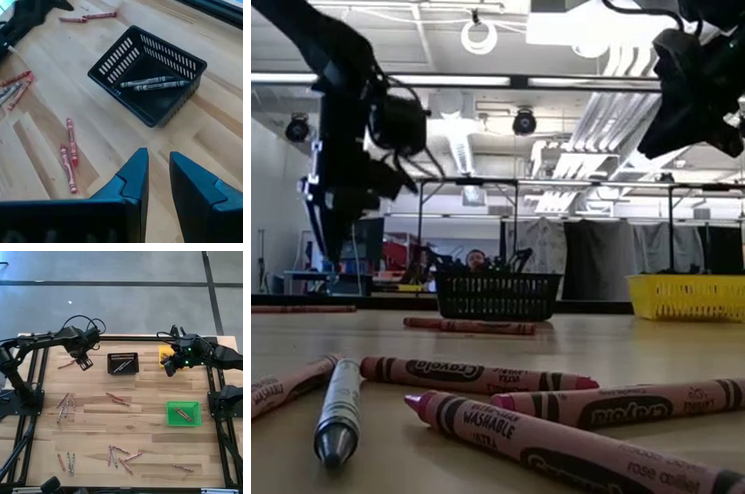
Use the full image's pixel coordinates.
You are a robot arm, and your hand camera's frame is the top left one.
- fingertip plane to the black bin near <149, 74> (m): 0.281
